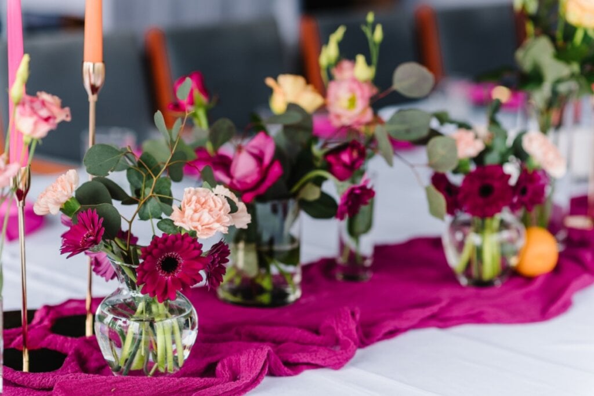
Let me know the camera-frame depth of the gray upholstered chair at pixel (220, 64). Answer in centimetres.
314.0 cm
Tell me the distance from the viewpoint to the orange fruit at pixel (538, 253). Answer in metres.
1.721 m
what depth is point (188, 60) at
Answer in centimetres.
307.0 cm
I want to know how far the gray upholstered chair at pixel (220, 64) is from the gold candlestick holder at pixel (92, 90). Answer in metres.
1.776 m
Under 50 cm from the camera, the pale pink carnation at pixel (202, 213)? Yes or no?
No
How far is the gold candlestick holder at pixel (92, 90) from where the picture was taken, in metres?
1.379 m
